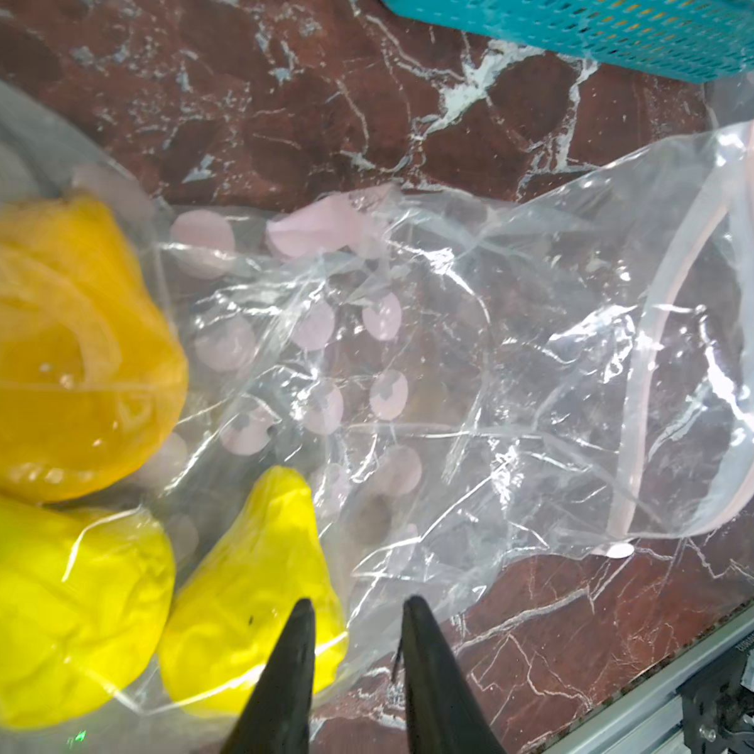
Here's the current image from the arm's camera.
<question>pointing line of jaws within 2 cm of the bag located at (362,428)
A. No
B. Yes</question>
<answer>A.</answer>
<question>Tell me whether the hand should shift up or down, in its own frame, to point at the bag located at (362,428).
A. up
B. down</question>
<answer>B.</answer>
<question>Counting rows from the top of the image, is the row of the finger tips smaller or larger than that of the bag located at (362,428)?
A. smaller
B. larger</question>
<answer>B.</answer>
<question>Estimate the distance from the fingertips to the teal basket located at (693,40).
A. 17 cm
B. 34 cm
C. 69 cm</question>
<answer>B.</answer>
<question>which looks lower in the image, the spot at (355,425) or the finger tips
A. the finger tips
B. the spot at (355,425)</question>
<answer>A.</answer>
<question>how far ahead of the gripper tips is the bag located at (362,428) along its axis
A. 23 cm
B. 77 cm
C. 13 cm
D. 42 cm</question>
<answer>C.</answer>
